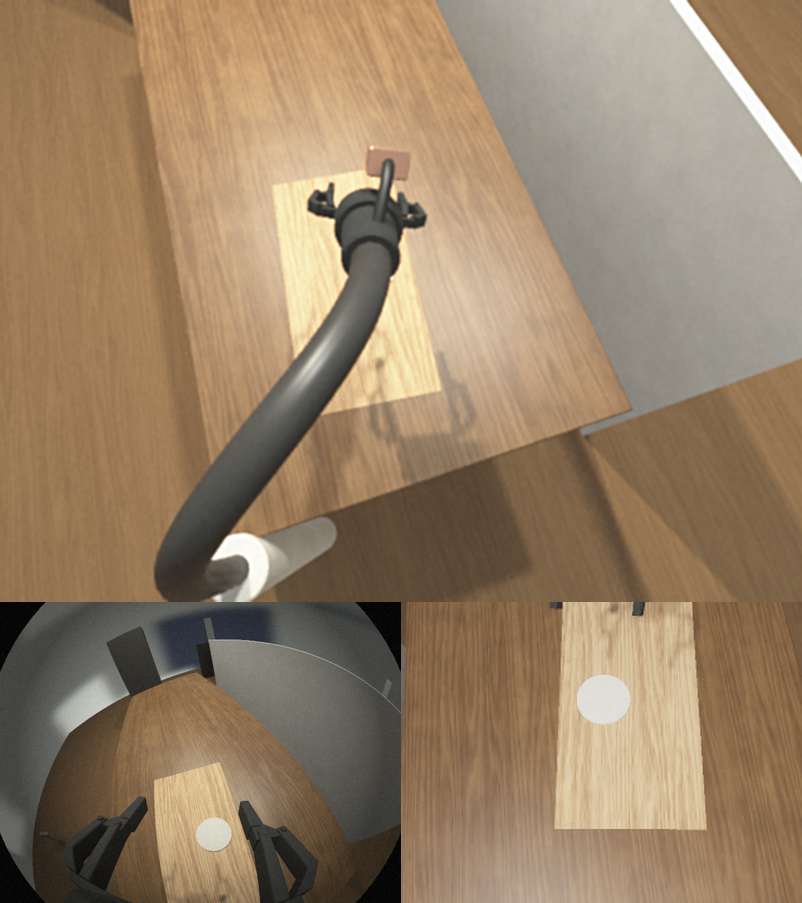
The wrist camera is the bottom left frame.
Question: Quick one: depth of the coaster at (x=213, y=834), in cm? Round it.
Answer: about 28 cm

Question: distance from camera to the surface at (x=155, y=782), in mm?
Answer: about 418 mm

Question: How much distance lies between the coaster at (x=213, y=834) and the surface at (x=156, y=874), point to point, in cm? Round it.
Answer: about 19 cm

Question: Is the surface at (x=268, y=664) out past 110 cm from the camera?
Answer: no

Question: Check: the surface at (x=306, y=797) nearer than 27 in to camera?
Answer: yes

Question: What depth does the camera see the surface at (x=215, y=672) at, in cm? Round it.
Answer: about 116 cm

